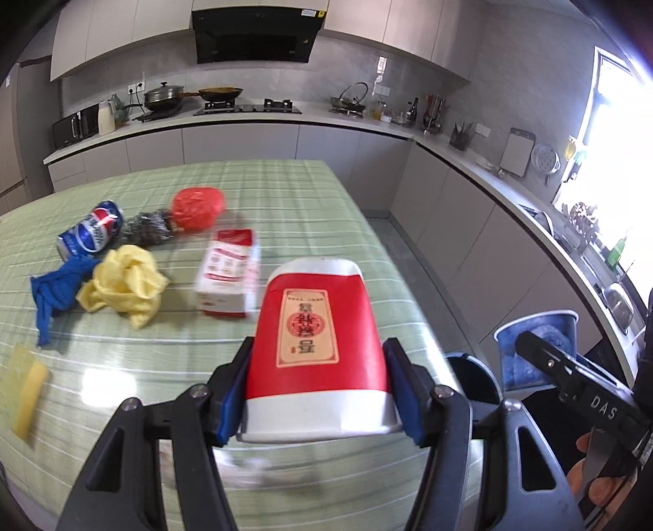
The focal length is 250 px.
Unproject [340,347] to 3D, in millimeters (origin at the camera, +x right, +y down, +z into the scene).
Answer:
(8, 24, 86)

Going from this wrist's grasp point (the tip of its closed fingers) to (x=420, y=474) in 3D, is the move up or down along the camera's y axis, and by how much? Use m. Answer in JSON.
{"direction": "down", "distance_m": 0.126}

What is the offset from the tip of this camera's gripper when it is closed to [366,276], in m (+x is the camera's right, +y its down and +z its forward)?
(0.058, -0.038, 0.169)

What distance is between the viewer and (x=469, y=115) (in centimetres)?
149.2

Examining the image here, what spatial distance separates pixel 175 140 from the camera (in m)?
1.22

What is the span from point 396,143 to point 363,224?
1.58 m

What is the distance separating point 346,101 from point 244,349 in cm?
199.0

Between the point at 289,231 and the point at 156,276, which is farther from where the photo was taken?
the point at 289,231

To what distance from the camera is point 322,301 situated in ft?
0.33

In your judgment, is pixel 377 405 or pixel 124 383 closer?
pixel 377 405

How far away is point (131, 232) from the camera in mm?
254

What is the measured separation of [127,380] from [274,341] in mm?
185

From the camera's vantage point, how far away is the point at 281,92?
5.180 ft

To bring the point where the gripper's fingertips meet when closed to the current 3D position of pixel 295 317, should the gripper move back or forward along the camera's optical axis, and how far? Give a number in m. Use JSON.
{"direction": "back", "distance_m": 0.035}

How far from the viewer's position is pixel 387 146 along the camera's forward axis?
1597 mm

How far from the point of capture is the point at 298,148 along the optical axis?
1495 millimetres

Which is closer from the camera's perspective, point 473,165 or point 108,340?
point 108,340

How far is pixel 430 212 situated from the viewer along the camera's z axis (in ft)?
5.05

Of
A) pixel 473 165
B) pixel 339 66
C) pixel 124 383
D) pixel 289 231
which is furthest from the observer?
pixel 339 66

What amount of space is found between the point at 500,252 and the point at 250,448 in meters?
1.33

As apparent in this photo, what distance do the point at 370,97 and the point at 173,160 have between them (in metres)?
1.66

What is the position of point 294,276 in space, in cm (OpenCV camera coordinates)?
(-1.1, -0.1, 11.1)

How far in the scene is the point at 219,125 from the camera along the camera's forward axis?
1.24m

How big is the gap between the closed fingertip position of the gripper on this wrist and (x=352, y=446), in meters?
0.10

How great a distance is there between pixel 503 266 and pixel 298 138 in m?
1.44

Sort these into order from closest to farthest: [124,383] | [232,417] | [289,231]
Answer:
[232,417], [124,383], [289,231]

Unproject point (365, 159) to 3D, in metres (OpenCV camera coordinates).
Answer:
(0.340, -0.873, 1.657)
